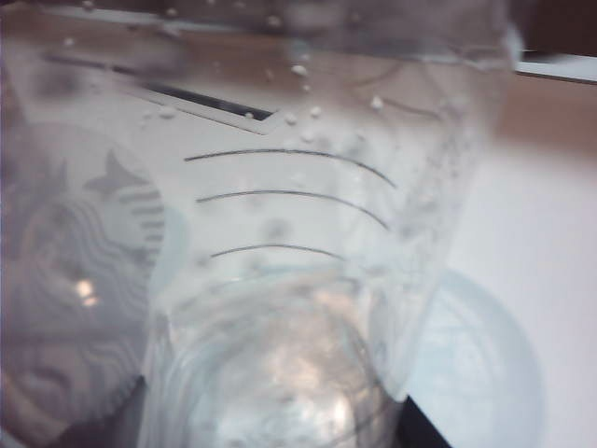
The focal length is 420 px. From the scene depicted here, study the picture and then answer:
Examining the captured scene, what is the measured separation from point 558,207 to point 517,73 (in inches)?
6.44

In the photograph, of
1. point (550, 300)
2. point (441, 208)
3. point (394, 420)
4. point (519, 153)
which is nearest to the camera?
point (394, 420)

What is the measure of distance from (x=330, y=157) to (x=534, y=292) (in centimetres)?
15.1

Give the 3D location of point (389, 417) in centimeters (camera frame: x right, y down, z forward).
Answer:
(1.6, 3.7, 8.1)

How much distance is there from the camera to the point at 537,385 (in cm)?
13.7

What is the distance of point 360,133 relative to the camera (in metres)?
0.291

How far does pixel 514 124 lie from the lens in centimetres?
26.4

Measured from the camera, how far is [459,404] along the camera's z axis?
0.447ft

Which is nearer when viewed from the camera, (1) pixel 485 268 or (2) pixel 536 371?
(2) pixel 536 371

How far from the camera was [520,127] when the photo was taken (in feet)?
0.855

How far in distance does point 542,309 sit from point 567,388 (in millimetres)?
32

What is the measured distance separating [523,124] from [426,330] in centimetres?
17.0

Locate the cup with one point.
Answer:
[281,234]

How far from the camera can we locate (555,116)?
266mm

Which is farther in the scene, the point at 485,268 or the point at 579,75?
the point at 579,75

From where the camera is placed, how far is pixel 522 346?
0.149 metres

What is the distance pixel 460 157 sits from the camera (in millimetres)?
248

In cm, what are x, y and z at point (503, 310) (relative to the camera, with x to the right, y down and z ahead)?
(7.5, 3.3, 16.1)
